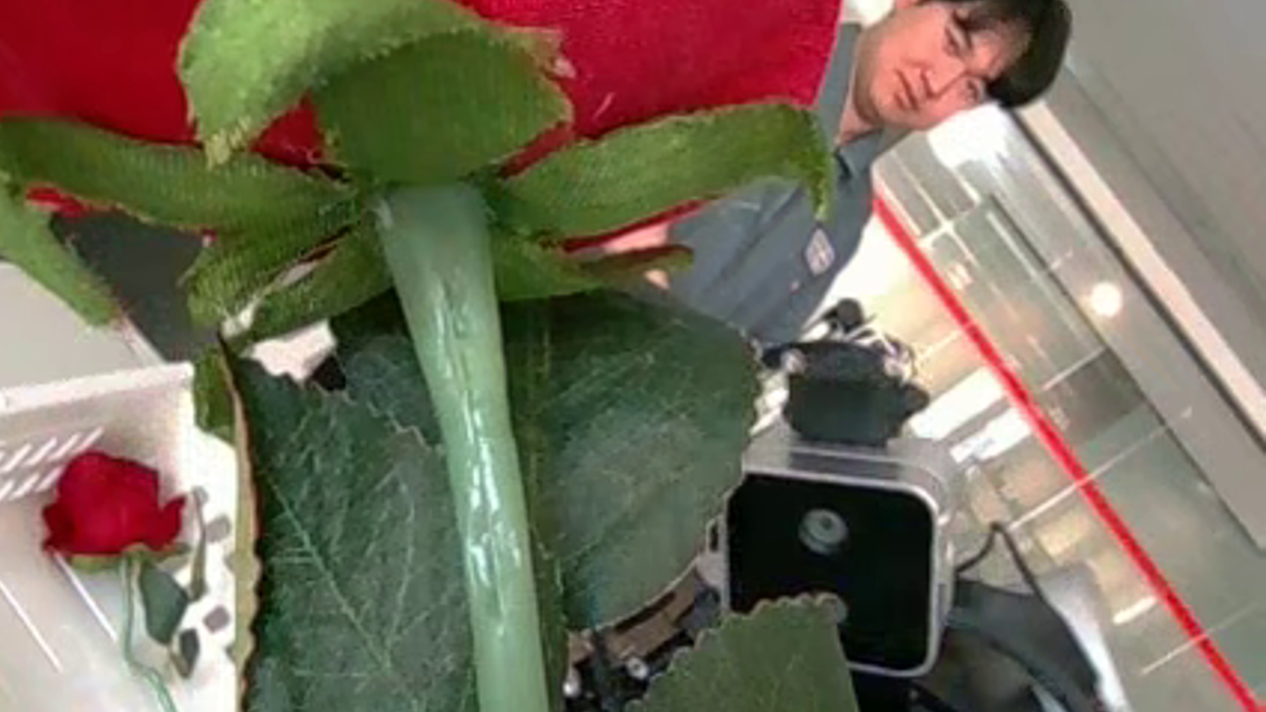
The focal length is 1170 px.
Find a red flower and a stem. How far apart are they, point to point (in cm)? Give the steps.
Red flower: at (90, 504), depth ~ 73.3 cm
Stem: at (439, 254), depth ~ 8.8 cm
Offset in the image plane ~ 28.9 cm
Depth offset = 73.3 - 8.8 = 64.5 cm
Total distance = sqrt(offset in the image plane**2 + depth offset**2) = sqrt(28.9**2 + 64.5**2) = 70.7 cm
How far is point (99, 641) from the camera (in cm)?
72.9
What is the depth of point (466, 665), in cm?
8.9
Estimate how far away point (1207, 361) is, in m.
5.000
